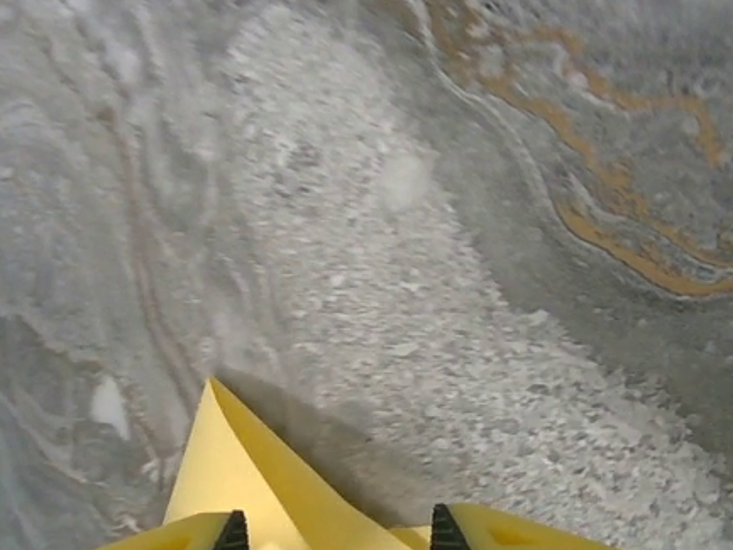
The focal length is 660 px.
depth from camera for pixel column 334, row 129 14.9 cm.
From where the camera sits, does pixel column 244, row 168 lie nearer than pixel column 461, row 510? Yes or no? No.
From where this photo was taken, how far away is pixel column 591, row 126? 11.6 cm.
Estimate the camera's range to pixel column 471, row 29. 12.8 cm.
